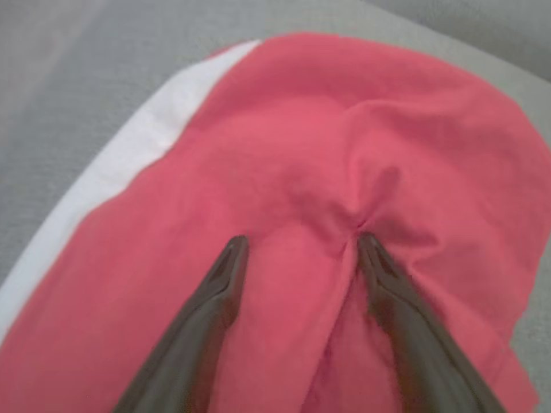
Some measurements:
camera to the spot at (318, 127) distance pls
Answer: ~111 millimetres
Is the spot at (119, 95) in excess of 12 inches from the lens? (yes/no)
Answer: No
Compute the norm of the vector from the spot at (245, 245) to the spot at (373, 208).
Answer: ~47 millimetres
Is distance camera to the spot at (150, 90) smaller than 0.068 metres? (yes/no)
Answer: No
